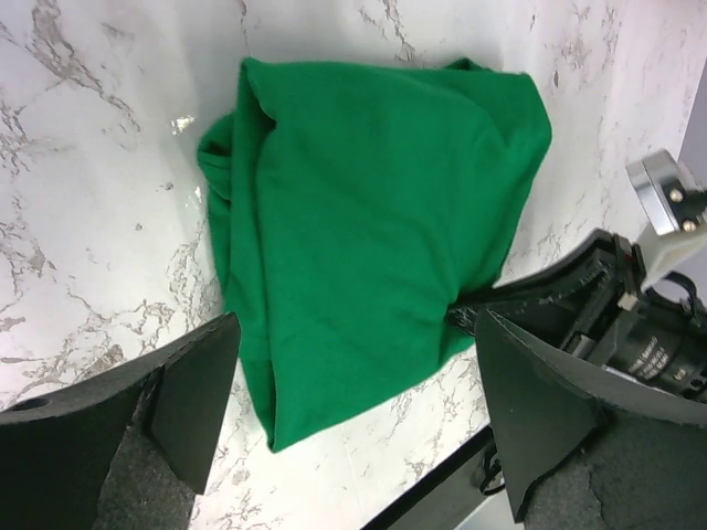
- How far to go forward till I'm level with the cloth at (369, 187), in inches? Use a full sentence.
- To be level with the cloth at (369, 187), the gripper must still advance 3.5 in.
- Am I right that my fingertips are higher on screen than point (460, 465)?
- Yes.
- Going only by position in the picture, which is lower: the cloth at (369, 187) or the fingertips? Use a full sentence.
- In the picture, the fingertips appear lower than the cloth at (369, 187).
